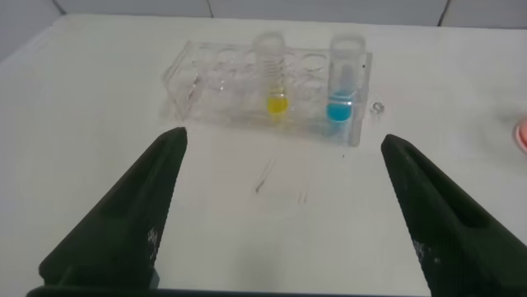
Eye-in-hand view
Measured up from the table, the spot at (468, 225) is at 19.2 cm.
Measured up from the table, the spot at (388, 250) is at 0.0 cm.
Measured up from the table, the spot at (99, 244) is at 21.0 cm.
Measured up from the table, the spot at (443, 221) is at 19.1 cm.
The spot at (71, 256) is 21.3 cm above the table.
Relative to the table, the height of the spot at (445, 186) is 18.9 cm.
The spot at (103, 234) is 20.9 cm above the table.
